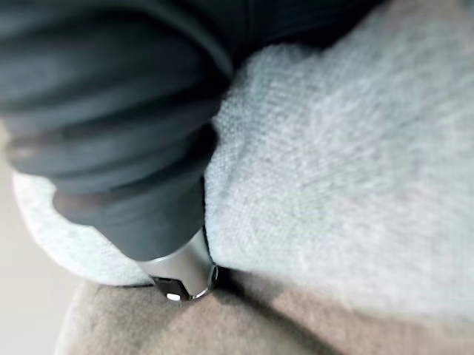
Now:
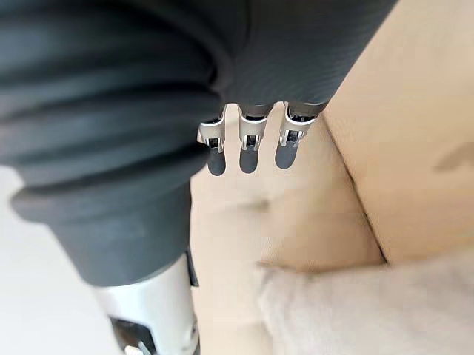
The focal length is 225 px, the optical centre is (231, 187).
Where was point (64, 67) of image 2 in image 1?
on the gripper
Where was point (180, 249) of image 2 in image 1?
on the gripper
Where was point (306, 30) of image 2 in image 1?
on the gripper
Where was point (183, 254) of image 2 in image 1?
on the gripper
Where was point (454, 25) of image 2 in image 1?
out of view
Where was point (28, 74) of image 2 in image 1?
on the gripper
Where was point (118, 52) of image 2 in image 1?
on the gripper
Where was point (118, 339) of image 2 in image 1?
on the gripper
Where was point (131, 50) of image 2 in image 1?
on the gripper
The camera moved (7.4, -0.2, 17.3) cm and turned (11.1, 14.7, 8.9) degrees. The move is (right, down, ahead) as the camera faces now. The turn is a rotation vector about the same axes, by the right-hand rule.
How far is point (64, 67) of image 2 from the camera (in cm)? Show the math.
In image 1: it moves with the camera, so can't triangulate
Depth ≈ 3.6 cm
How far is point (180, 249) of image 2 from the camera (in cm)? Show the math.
In image 1: it moves with the camera, so can't triangulate
Depth ≈ 7.1 cm
